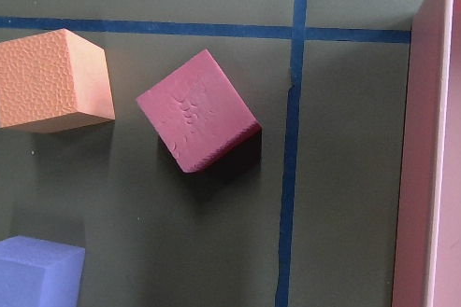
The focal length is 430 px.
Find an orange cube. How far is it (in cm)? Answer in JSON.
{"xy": [50, 85], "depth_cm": 29.9}
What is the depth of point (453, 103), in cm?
33.0
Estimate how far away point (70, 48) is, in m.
0.302
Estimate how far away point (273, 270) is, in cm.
33.8
